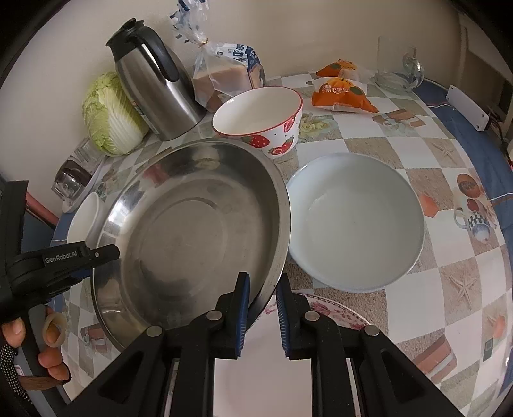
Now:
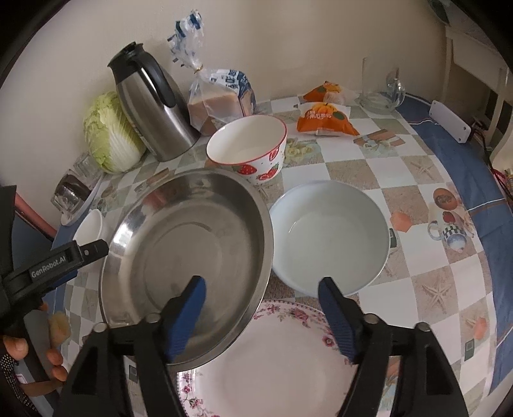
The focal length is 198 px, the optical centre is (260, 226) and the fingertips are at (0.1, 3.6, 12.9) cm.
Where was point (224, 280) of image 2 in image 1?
[229, 263]
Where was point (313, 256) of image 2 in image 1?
[335, 239]
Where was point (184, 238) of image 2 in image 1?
[186, 215]
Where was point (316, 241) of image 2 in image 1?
[340, 222]
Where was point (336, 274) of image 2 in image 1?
[364, 261]
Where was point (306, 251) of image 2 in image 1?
[327, 232]
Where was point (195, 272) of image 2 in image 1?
[196, 253]
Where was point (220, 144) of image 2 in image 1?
[228, 116]
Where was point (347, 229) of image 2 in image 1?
[375, 209]
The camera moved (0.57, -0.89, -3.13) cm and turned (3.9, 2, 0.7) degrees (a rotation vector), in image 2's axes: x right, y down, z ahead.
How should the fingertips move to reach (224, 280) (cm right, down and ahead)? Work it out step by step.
In image 1: (229, 263)
Lens distortion: small
Without the rotation = (229, 263) rotated by (-3.9, -2, -0.7) degrees = (222, 278)
Shift in x = 222 - 224 = -2 px, too small to triangulate
Depth ≈ 19.0 cm
Right of the camera ≈ -3.5 cm
Down from the camera ≈ 5.4 cm
From the fingertips = (right, down, depth) - fingertips = (-3.5, 5.4, 19.0) - (0.1, 3.6, 12.9) = (-3.6, 1.8, 6.1) cm
Would the fingertips close on that exact spot? no
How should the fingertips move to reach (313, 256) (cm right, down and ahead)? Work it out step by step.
In image 1: (335, 239)
Lens distortion: too large to triangulate
Depth ≈ 19.3 cm
Right of the camera ≈ 5.4 cm
Down from the camera ≈ 3.1 cm
From the fingertips = (right, down, depth) - fingertips = (5.4, 3.1, 19.3) - (0.1, 3.6, 12.9) = (5.3, -0.5, 6.4) cm
Would the fingertips close on that exact spot? no
